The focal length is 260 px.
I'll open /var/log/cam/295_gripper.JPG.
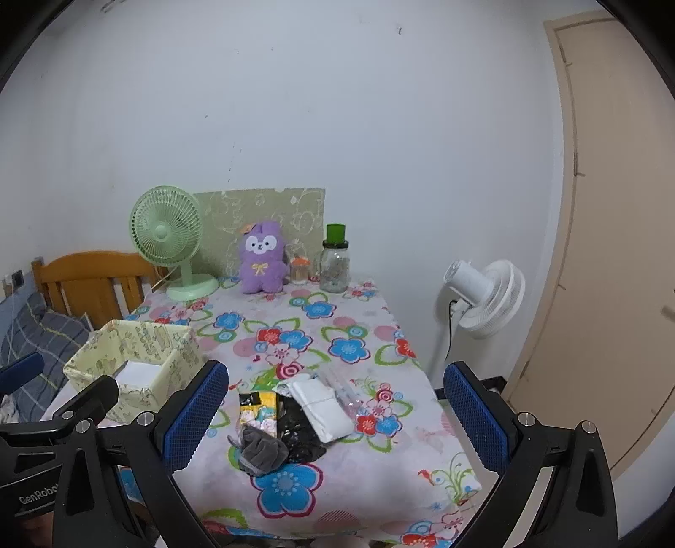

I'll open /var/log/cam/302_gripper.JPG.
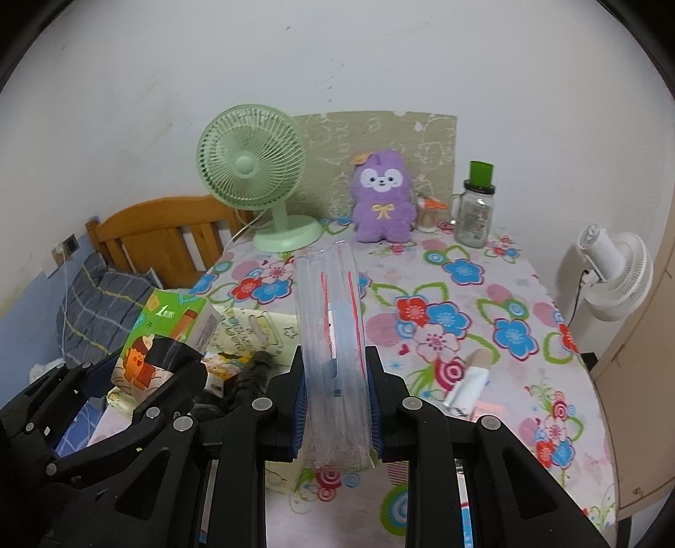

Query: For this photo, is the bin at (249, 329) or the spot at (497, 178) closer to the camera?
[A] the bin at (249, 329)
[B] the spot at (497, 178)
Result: A
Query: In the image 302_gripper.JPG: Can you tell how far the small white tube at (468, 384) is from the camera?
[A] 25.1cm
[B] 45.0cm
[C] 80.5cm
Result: A
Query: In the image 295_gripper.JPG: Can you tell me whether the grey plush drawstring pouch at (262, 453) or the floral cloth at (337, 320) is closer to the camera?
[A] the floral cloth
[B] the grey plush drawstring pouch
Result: B
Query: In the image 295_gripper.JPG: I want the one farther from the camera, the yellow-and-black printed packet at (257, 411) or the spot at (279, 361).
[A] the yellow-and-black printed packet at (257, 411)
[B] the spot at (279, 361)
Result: B
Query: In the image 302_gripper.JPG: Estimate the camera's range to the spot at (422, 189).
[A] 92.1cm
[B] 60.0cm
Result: B
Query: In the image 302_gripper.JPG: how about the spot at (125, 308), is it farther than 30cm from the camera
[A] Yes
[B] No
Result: A
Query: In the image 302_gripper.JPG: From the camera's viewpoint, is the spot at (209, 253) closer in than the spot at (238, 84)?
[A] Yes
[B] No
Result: B
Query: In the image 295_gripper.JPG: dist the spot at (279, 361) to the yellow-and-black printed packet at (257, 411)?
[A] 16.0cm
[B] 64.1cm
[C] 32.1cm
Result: A
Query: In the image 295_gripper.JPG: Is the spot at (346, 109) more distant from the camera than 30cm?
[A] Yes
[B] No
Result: A
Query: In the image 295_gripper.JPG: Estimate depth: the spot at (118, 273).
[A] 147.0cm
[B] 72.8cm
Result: B
